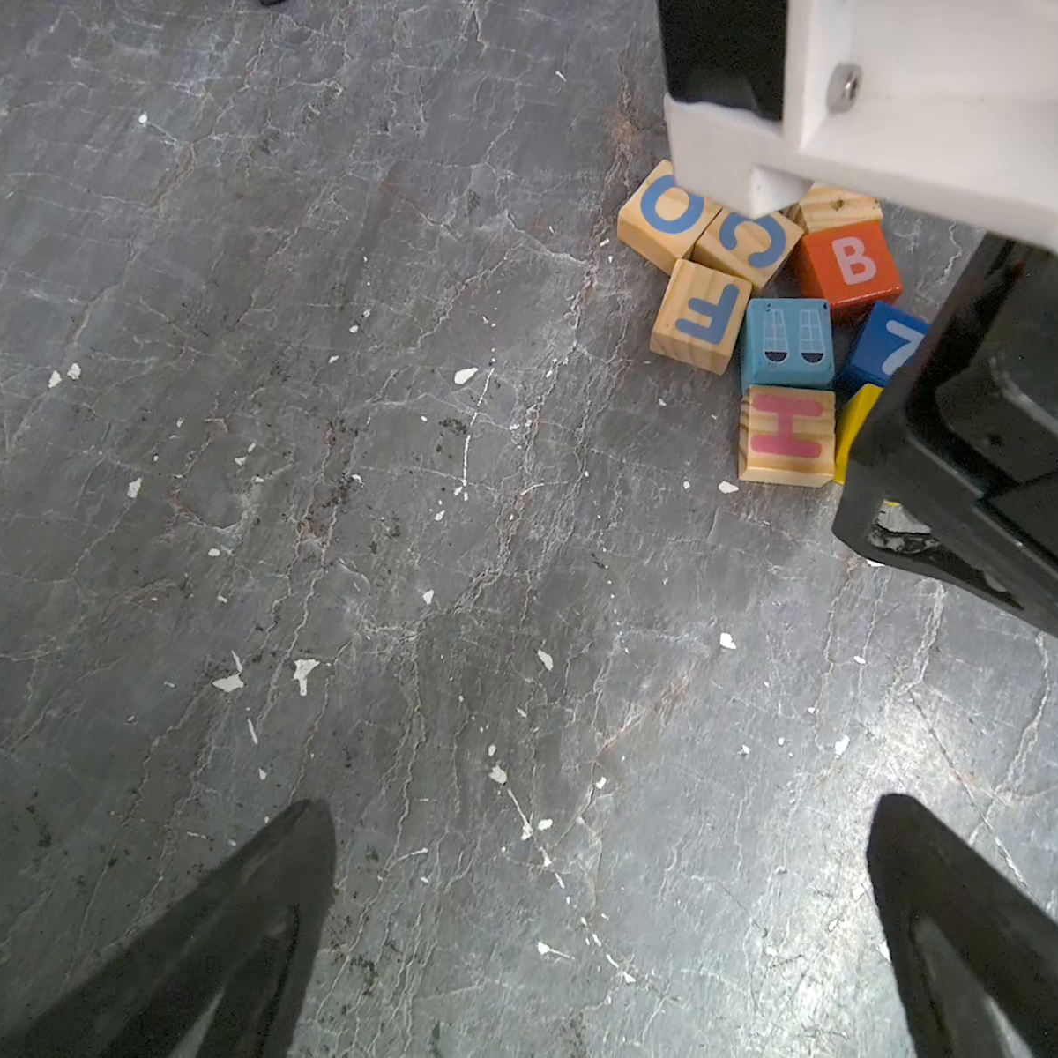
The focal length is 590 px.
For the orange block at 846,270, the width is 34 mm.
The real-world width of the cube at 788,324 is close to 31 mm.
The cube at 788,324 is at a depth of 208 mm.
From where the picture was taken, the orange block at 846,270 is about 218 mm away.
